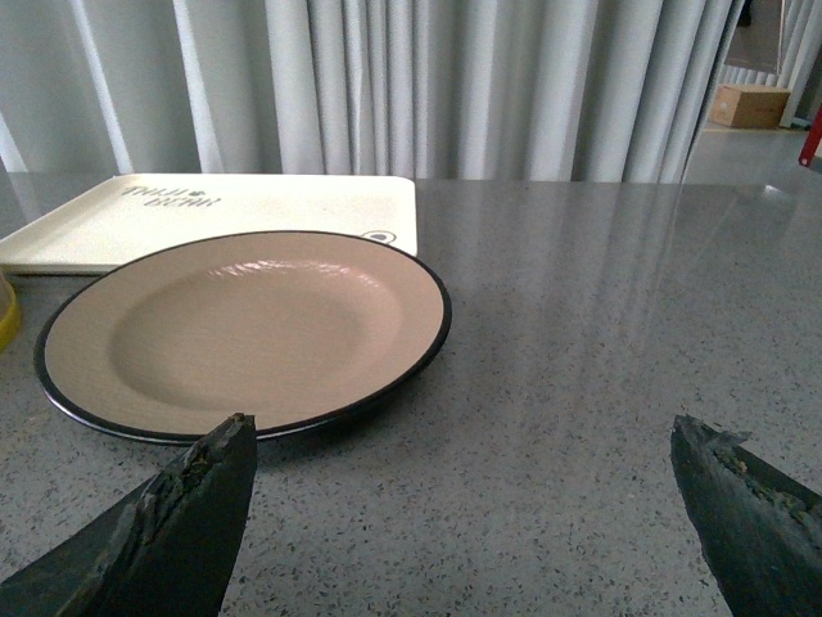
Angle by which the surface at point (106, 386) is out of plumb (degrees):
60°
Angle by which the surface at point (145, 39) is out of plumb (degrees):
1°
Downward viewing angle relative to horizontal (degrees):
29°
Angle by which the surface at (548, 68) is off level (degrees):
85°
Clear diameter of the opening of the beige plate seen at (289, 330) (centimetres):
20.3 centimeters
